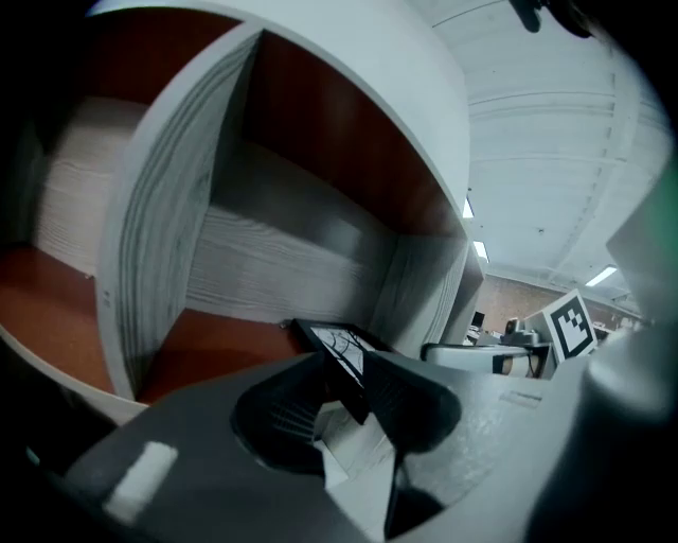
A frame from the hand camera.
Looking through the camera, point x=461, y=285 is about 39.0 cm away.
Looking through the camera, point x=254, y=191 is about 15.3 cm away.
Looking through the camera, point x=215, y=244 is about 14.3 cm away.
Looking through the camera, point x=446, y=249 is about 22.5 cm away.
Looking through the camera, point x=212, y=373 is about 8.4 cm away.
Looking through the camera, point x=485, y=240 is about 276.9 cm away.
